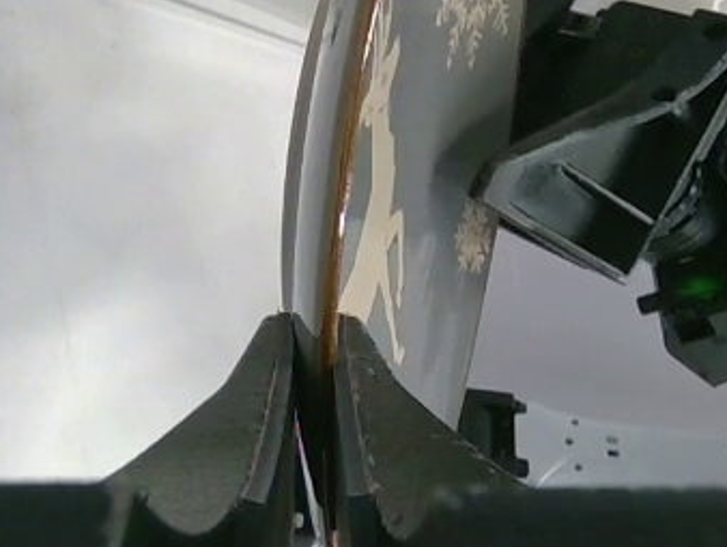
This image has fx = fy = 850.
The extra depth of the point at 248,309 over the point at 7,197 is 0.23 metres.
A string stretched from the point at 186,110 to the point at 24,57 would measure 0.15 metres.
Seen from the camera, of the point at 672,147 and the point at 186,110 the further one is the point at 186,110.
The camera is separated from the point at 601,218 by 0.29 metres.
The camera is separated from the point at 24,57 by 0.35 metres.
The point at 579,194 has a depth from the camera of 0.28 metres.
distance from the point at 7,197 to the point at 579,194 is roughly 0.22 metres
